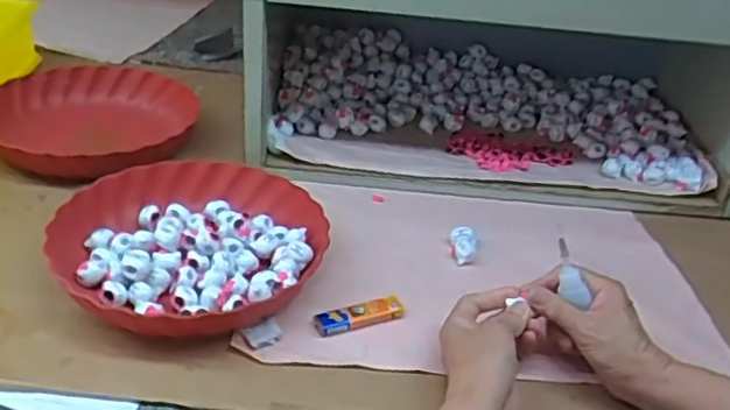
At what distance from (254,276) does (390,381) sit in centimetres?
15.6

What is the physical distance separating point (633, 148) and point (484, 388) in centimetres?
51.3

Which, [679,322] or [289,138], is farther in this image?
[289,138]

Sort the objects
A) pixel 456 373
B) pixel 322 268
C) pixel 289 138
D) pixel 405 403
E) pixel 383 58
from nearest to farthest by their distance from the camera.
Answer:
1. pixel 456 373
2. pixel 405 403
3. pixel 322 268
4. pixel 289 138
5. pixel 383 58

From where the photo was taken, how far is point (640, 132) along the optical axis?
35.25 inches

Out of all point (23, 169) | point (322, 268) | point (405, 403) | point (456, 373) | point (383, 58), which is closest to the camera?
point (456, 373)

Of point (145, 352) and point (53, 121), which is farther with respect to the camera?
point (53, 121)

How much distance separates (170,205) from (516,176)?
15.97 inches

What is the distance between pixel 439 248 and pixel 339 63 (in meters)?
0.341

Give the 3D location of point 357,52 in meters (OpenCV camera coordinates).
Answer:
(-0.011, -0.221, 1.002)

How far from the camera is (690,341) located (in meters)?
0.627

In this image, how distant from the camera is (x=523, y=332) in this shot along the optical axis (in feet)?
1.825

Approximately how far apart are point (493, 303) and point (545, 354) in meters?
0.067

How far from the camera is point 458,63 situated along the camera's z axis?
102.2cm

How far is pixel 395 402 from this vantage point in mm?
539

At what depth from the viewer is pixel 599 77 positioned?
103.3 centimetres

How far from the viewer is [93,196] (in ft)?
2.200

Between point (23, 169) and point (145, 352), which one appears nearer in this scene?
point (145, 352)

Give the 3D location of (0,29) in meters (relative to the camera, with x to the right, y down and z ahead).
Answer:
(-0.532, -0.256, 1.008)

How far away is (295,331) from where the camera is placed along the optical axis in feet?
1.945

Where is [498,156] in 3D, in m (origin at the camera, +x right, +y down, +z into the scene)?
(0.168, -0.061, 0.869)

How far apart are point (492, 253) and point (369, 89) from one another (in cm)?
33.8

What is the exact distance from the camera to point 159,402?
1.718 ft
